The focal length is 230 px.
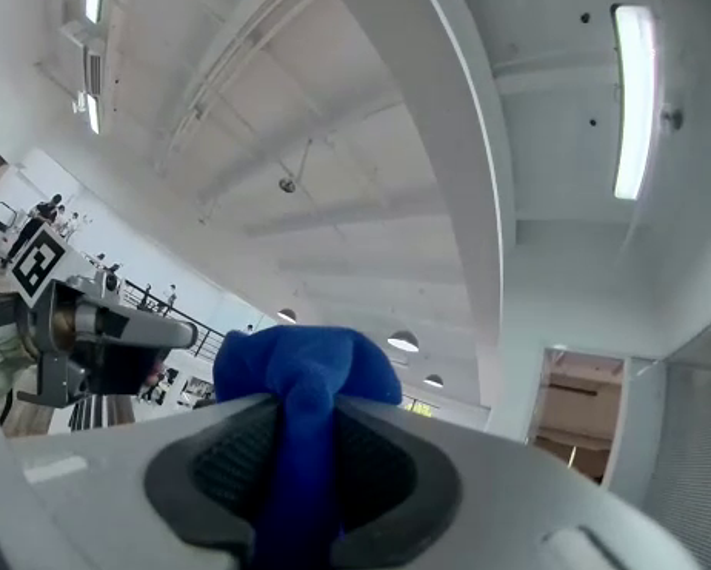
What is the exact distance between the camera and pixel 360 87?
5.551 ft

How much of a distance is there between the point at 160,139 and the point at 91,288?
4.27 m

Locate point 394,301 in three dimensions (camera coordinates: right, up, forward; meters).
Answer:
(0.697, -0.285, 4.163)

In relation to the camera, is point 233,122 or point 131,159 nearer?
point 233,122

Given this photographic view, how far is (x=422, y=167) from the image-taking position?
7.111ft

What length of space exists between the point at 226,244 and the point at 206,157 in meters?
1.97

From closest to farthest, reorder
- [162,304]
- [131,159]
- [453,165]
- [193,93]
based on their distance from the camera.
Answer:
[453,165]
[193,93]
[131,159]
[162,304]

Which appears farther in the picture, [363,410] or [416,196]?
[416,196]

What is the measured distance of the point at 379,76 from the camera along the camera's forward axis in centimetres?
158.3

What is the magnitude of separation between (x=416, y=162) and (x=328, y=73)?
1167 millimetres

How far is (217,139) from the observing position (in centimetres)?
243.4

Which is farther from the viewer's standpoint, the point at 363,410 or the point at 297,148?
the point at 297,148

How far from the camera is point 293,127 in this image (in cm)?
214.9

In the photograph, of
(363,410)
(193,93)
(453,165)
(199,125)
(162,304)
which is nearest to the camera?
(363,410)

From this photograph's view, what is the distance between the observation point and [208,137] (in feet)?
7.98

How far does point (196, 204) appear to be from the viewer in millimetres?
3749

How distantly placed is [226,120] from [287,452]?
328.6 centimetres

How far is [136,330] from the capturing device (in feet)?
0.41

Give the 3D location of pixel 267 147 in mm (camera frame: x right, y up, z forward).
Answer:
(-1007, 1670, 2399)

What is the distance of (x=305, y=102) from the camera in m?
1.90

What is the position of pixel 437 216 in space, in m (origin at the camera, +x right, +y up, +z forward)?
(0.915, 0.739, 2.501)

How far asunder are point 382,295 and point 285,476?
13.434 feet

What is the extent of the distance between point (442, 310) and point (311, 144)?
3.15 metres
